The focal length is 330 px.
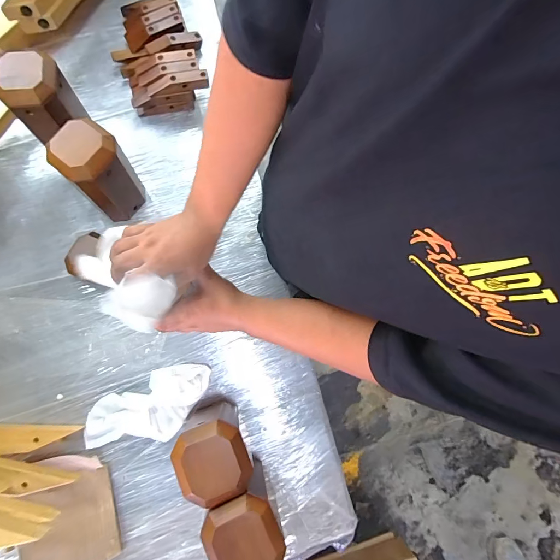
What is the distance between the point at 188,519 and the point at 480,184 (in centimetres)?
66.1

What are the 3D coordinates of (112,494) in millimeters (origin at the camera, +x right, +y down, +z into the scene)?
(-301, 383, 549)

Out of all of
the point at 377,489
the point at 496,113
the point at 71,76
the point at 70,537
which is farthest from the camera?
the point at 377,489

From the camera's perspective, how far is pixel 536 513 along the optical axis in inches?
61.31

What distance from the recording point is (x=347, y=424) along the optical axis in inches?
57.07

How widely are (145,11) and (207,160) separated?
570 mm

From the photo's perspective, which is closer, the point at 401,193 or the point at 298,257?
the point at 401,193

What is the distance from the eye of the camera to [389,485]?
1412mm

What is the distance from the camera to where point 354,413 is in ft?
4.70

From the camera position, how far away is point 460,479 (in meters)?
1.47

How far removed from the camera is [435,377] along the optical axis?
0.33 meters

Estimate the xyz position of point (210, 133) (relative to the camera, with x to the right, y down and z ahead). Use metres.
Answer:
(-0.087, -0.175, 0.393)

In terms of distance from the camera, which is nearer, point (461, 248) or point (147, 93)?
point (461, 248)

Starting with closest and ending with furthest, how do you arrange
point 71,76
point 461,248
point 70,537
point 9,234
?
point 461,248 < point 70,537 < point 9,234 < point 71,76

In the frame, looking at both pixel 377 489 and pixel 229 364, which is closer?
pixel 229 364

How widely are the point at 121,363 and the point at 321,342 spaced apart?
0.41 m

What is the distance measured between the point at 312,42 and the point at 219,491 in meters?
0.50

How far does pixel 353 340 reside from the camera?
0.40 metres

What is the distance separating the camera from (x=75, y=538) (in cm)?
51.3

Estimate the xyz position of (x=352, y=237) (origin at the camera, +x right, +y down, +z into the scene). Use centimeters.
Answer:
(6.1, -3.7, 30.7)

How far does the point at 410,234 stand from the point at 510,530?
1837mm

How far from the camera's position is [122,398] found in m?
0.58

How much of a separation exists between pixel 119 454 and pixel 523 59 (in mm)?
706
